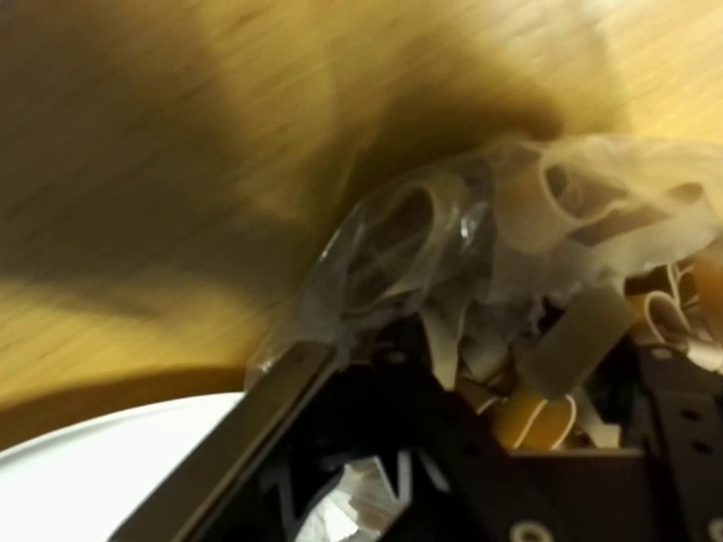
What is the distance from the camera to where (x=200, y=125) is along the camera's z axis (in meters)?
0.117

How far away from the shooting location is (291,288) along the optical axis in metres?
0.169

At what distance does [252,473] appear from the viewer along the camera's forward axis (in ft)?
0.297

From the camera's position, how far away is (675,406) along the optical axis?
9.9 cm

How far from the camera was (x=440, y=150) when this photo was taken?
0.143 m

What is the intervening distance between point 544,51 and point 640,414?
3.35 inches

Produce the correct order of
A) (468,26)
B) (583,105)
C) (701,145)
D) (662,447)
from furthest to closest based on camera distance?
1. (701,145)
2. (583,105)
3. (468,26)
4. (662,447)

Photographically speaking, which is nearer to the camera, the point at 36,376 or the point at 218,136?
the point at 218,136

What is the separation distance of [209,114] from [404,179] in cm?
5.1

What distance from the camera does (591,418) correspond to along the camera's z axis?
0.128 metres

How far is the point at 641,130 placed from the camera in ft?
0.533

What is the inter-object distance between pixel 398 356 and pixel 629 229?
0.063 metres

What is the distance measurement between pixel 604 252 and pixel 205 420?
0.137 metres

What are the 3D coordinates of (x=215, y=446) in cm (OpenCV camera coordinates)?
(-2.4, 2.9, 9.4)

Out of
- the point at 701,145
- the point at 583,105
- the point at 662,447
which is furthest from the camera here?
the point at 701,145

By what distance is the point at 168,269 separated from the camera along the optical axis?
0.147m

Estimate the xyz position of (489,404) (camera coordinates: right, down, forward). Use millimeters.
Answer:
(30, 31, 128)

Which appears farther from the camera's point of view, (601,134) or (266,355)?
(266,355)

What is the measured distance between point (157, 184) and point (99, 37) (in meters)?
0.034

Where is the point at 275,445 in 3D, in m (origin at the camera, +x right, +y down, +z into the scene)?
(-0.015, 0.031, 0.100)

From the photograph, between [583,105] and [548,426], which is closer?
[548,426]

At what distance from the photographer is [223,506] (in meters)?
0.082

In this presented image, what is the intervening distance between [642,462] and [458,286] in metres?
0.053
